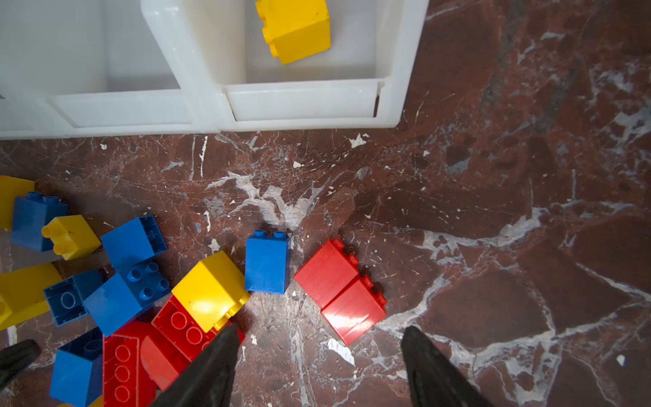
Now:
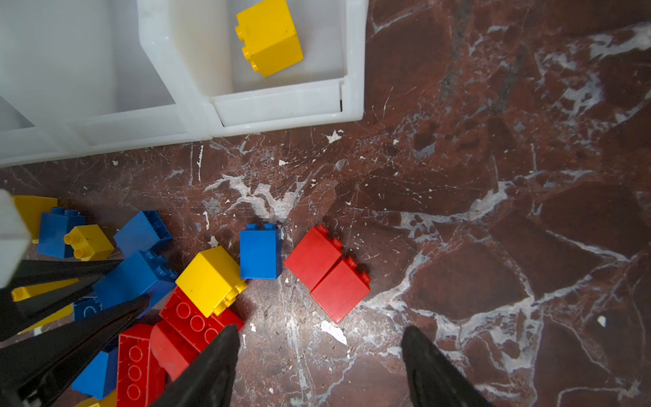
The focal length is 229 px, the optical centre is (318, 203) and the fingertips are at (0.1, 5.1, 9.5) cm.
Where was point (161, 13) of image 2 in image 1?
out of view
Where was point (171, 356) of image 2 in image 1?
[162, 369]
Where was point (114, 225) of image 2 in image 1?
[101, 217]
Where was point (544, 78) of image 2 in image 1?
[596, 98]
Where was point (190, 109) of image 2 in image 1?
[197, 97]
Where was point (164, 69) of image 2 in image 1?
[169, 47]
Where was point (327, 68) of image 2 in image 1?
[356, 62]
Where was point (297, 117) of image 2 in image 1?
[322, 118]
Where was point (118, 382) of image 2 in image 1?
[104, 385]
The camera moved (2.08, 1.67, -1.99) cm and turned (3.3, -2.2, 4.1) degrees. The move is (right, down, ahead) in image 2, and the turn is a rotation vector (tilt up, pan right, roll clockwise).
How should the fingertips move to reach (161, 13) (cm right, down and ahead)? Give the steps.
Same point in image 1: out of view, so can't triangulate
Depth ≈ 13.6 cm
Right of the camera ≈ -9.3 cm
Down from the camera ≈ -10.6 cm
From the fingertips = (right, down, depth) - fingertips = (-9.3, -10.6, 13.6) - (0.1, 5.1, 9.5) = (-9.4, -15.7, 4.1) cm
Between the fingers? no
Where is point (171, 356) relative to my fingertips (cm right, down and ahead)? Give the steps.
Same point in image 1: (162, 369)
Lens distortion: small
Corrected for the turn = (162, 369) rotated by (-3.3, 2.2, -4.1) degrees = (181, 396)
Shift in y = 396 - 356 = 40 px
Pixels from centre = 396 - 203 = 193 px
Depth = (focal length × move down - pixels from centre × move ahead) / shift = (229 × 1.67 - 193 × (-1.99)) / 40 = (382.43 - (-384.07)) / 40 = 766.5 / 40 = 19.2 cm
Right of the camera ≈ -12.4 cm
Down from the camera ≈ 12.0 cm
From the fingertips = (right, down, depth) - fingertips = (-12.4, 12.0, 19.2) - (0.1, 5.1, 9.5) = (-12.5, 6.9, 9.7) cm
Between the fingers? no
